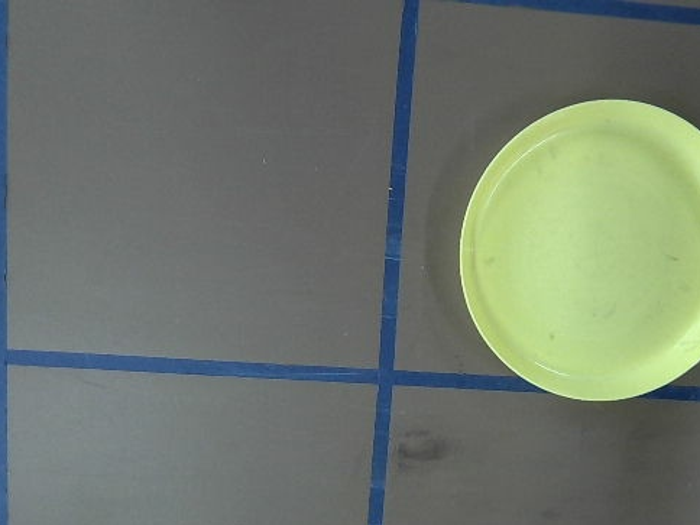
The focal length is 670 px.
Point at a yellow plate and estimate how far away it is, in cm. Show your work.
Location: (605, 256)
Opposite edges: (605, 100), (605, 399)
Span in the image = 399 − 100 = 299 px
Real span ≈ 18.6 cm
Distance from the camera = focal length × real span / span in the image = 670 × 18.6 / 299 = 41.7 cm
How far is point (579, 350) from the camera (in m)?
0.437
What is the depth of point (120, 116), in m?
0.402
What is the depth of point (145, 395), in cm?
42.7
